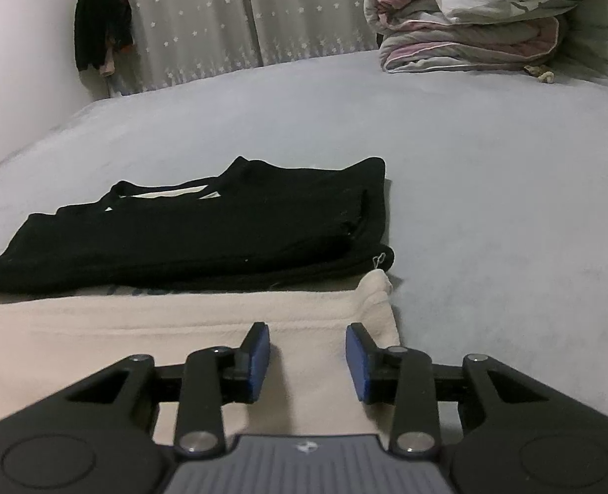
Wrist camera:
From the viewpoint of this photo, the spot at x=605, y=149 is 0.29 m away.
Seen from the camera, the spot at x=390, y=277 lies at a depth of 0.22 m.
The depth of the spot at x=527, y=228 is 0.23 m.
